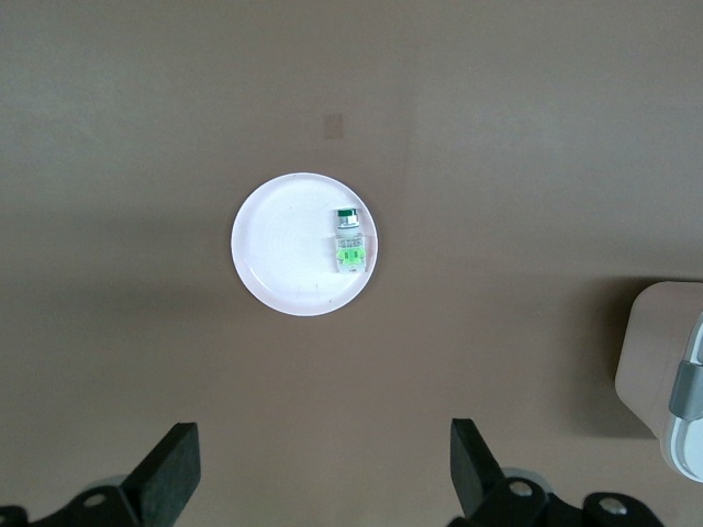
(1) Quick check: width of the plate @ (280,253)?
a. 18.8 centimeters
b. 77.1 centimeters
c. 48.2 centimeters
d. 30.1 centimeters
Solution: a
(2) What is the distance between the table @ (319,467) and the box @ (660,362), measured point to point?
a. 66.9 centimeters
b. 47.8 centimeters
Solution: b
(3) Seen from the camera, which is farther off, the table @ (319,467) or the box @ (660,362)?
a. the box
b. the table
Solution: b
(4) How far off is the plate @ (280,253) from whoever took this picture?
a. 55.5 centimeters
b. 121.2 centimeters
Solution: a
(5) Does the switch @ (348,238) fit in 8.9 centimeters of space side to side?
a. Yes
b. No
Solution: a
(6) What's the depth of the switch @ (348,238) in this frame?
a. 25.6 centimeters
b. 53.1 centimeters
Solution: b
